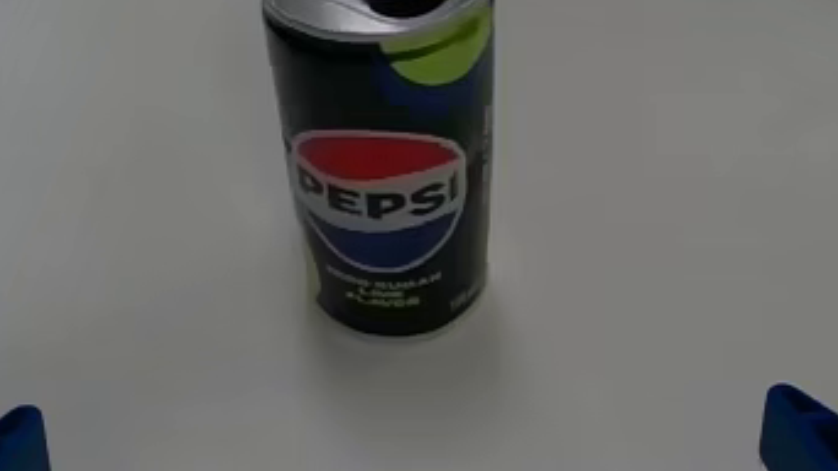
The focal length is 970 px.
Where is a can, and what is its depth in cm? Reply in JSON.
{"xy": [378, 121], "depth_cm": 20.7}
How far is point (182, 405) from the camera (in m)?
0.242
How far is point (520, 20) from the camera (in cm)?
37.0
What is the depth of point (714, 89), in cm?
33.6
